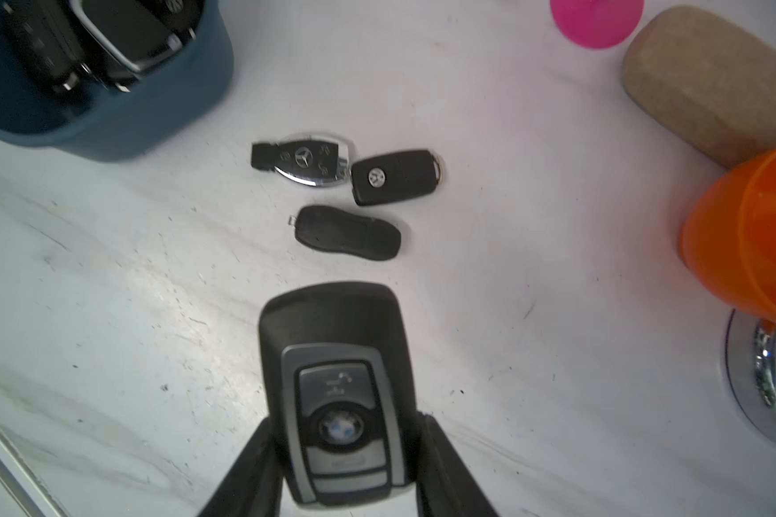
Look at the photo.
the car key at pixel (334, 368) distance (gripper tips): 3.6 centimetres.
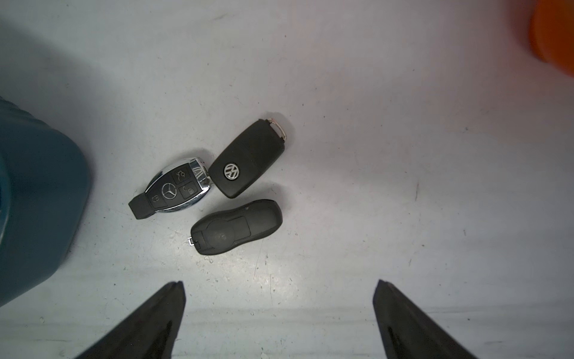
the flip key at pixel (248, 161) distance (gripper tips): 11.2 centimetres.
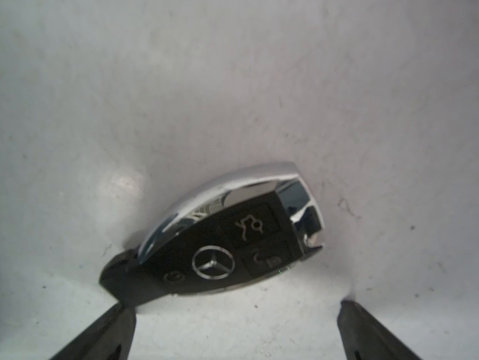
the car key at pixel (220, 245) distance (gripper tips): 4.2 centimetres.
